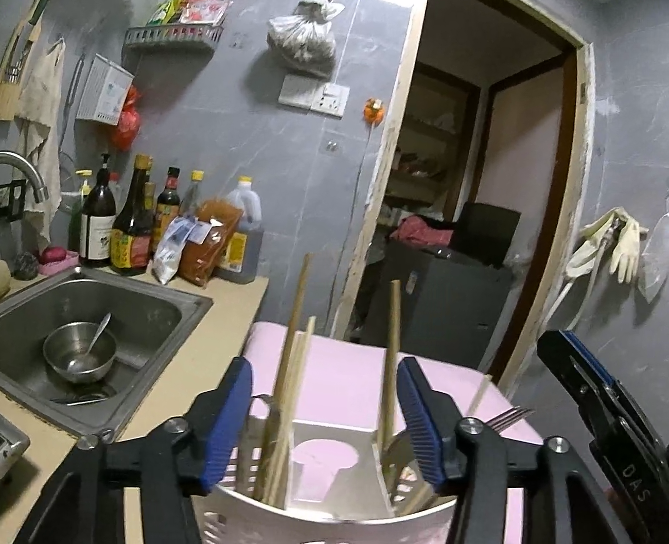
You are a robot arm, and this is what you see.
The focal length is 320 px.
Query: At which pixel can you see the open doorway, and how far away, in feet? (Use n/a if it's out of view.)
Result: 474,225, 5.3 feet
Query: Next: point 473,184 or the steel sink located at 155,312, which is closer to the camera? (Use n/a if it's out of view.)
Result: The steel sink located at 155,312.
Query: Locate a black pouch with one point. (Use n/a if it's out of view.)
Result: n/a
